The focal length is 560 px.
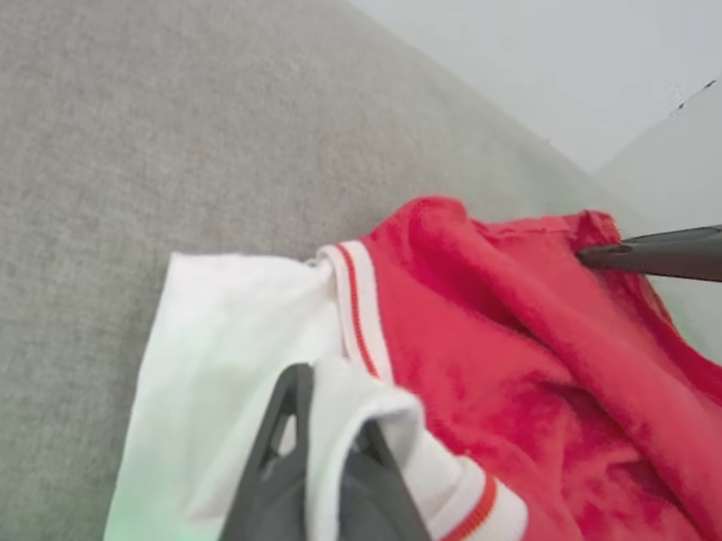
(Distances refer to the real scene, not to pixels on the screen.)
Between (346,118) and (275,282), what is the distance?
0.359ft

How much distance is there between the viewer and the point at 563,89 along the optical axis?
0.684 metres

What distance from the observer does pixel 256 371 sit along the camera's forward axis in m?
0.138

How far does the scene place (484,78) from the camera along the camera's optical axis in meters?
0.650

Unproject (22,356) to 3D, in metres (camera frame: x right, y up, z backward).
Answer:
(-0.073, -0.018, -0.115)

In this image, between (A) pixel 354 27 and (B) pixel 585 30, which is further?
(B) pixel 585 30

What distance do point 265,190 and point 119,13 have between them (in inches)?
3.17

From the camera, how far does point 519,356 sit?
0.219 m

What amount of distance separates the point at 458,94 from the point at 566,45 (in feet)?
1.164

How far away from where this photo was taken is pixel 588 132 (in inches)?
29.47

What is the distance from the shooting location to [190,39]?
206 mm

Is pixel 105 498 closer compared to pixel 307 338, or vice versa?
pixel 105 498

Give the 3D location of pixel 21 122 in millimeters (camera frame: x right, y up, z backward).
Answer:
(-89, 39, -142)

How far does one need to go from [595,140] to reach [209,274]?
72.7cm

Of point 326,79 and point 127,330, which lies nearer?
point 127,330

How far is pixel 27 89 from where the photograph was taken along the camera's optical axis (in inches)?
5.88

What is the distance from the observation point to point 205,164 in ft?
0.573
